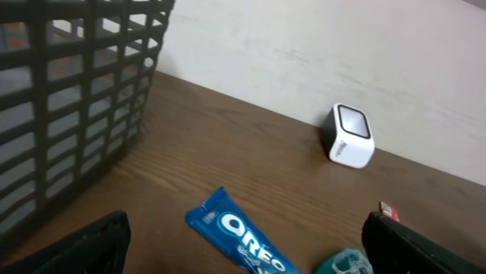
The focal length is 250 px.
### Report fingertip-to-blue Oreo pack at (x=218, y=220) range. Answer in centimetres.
18.8

